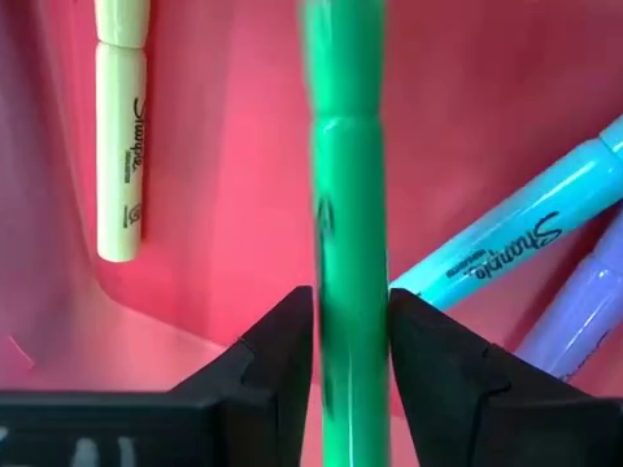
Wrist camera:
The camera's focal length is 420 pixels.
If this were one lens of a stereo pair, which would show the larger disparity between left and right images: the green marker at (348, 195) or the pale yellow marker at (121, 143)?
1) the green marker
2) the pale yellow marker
1
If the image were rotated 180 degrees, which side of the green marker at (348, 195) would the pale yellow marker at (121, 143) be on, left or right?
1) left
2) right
2
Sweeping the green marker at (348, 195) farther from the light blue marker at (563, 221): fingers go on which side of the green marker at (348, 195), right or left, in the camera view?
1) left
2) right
2
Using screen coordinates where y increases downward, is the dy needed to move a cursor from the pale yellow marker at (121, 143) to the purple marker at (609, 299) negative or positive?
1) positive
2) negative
1
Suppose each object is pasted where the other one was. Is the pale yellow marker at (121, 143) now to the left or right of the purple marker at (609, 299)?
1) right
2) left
1
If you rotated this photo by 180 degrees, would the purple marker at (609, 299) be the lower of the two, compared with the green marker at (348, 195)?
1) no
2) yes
1
